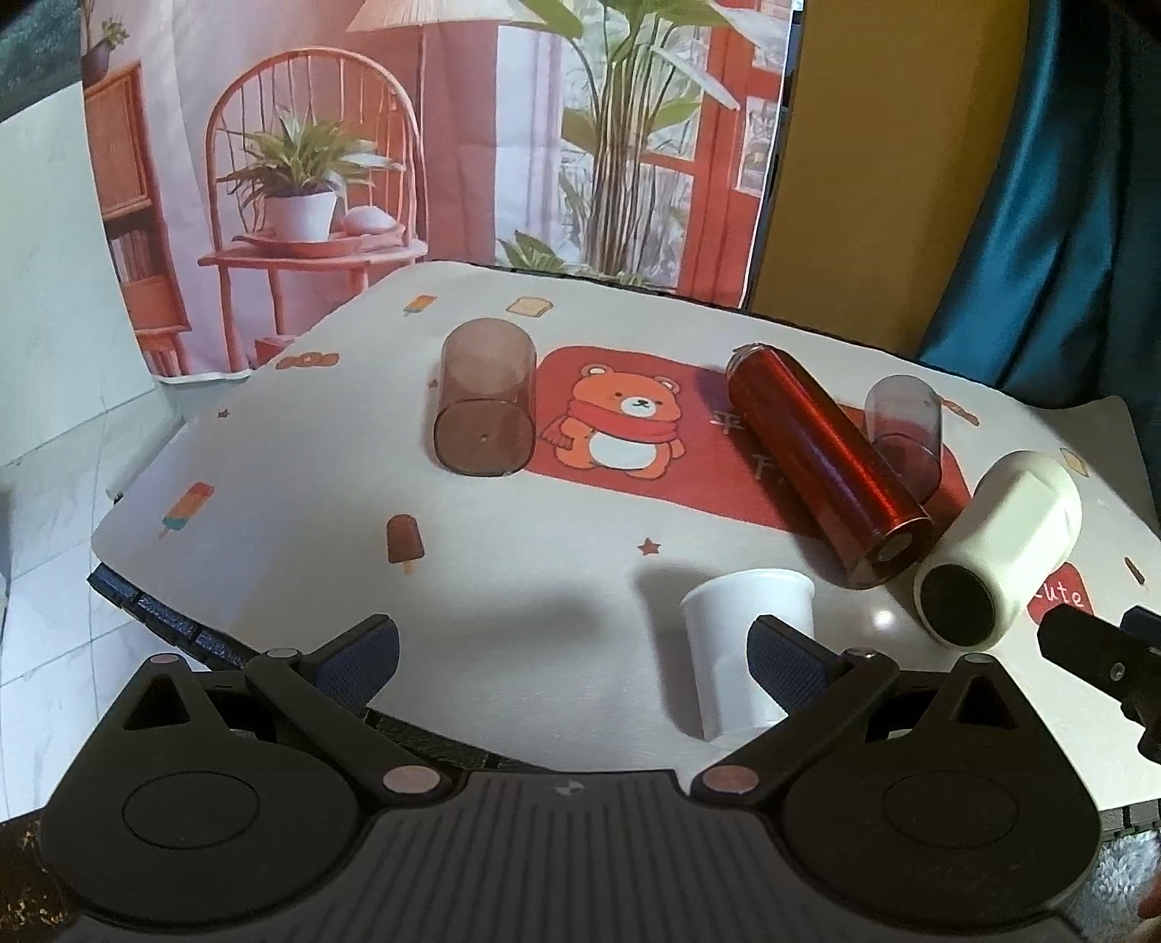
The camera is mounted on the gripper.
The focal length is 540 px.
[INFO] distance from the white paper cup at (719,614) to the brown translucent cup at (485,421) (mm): 174
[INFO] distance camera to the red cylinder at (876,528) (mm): 265
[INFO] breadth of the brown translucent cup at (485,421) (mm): 56
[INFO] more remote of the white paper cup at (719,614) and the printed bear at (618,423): printed bear
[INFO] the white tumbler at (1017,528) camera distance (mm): 234
